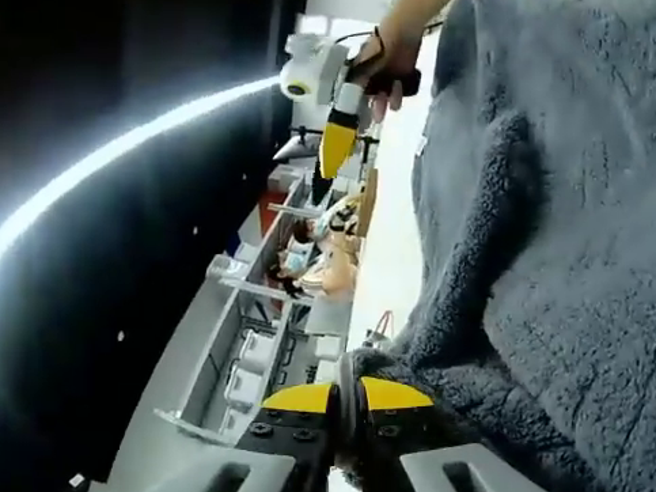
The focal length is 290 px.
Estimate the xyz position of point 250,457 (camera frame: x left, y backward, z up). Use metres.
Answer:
(0.019, -0.054, -0.050)

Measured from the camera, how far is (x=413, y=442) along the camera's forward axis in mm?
62

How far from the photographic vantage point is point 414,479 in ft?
0.148

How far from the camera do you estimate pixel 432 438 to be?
62 mm

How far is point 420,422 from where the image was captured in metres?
0.071

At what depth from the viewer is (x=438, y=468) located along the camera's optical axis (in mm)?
47

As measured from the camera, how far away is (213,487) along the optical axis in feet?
0.142

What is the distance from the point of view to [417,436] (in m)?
0.064

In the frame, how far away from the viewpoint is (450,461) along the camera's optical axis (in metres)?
0.048

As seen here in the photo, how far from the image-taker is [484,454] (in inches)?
1.85
